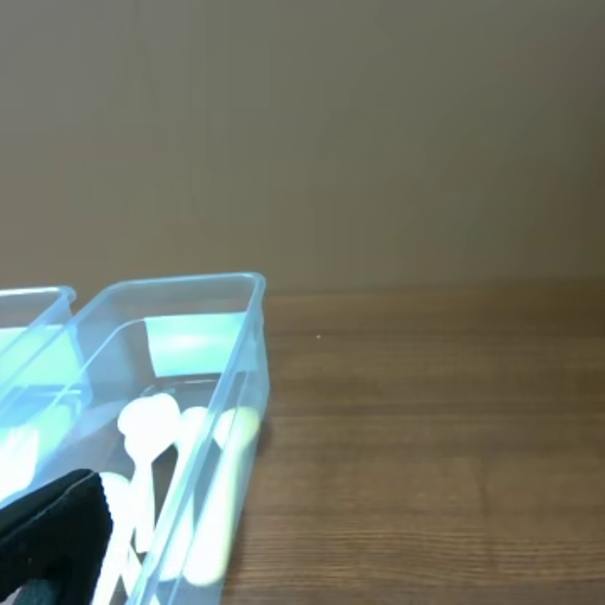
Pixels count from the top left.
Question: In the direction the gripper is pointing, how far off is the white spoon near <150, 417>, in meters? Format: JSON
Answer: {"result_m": 0.257}

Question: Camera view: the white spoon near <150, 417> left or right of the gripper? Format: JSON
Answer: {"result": "left"}

